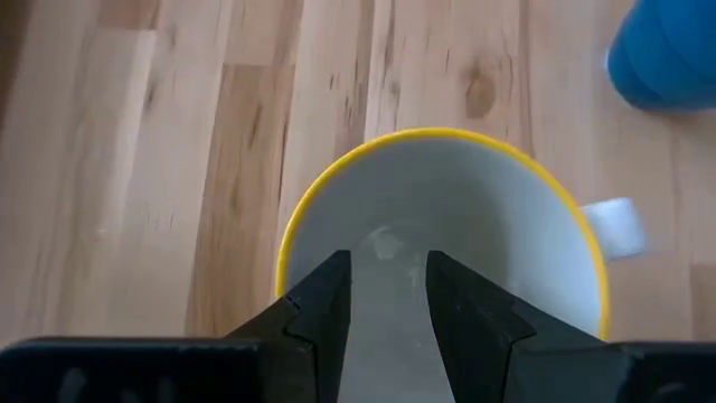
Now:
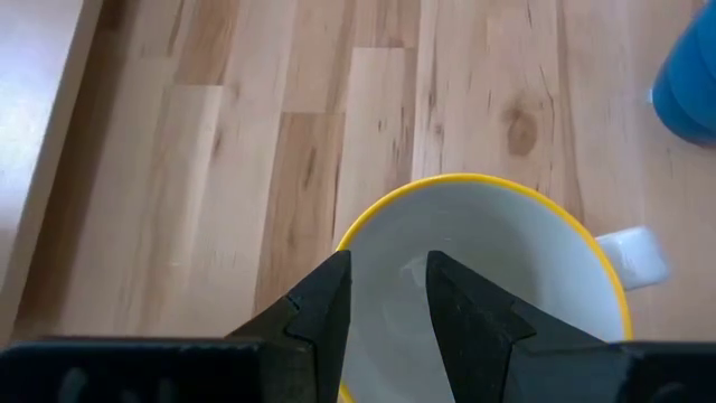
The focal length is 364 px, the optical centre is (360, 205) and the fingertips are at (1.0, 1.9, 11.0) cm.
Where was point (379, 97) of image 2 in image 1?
[332, 51]
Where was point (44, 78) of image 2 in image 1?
out of view
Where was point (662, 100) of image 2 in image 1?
[617, 66]
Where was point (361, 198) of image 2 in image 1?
[310, 159]
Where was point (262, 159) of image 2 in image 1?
[202, 115]
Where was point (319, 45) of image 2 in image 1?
out of view
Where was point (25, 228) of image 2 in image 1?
out of view
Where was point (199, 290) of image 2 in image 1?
[131, 257]
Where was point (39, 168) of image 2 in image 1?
out of view
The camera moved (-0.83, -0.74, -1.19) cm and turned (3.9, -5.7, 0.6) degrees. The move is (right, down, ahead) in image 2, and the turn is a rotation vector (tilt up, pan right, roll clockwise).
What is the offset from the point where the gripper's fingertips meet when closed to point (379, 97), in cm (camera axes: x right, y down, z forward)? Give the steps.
In image 1: (332, 51)
Lens distortion: small
With the camera's turn undone = (332, 51) rotated by (-3.9, 5.7, -0.6) degrees = (367, 80)
Shift in y = 80 - 97 = -17 px
Pixels from centre = 80 - 205 = -125 px
Depth = (focal length * move down - pixels from centre * move ahead) / shift = (364 * (-0.74) - (-125) * (-1.19)) / (-17) = (-269.36 - 148.75) / (-17) = -418.11 / (-17) = 24.6 cm
Right of the camera = (x - centre x) * depth / focal length = (379 - 360) * 24.6 / 364 = 1.3 cm
Down from the camera = (y - centre y) * depth / focal length = (97 - 205) * 24.6 / 364 = -7.3 cm
From the fingertips = (right, down, depth) - fingertips = (1.3, -7.3, 24.6) - (1.0, 1.9, 11.0) = (0.3, -9.2, 13.6) cm
Between the fingers? no
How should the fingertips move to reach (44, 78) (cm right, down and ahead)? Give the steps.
In image 1: out of view, so can't triangulate
Estimated depth ≈ 21.2 cm
Right of the camera ≈ -18.7 cm
Down from the camera ≈ -7.5 cm
From the fingertips = (right, down, depth) - fingertips = (-18.7, -7.5, 21.2) - (1.0, 1.9, 11.0) = (-19.7, -9.4, 10.2) cm
Between the fingers? no
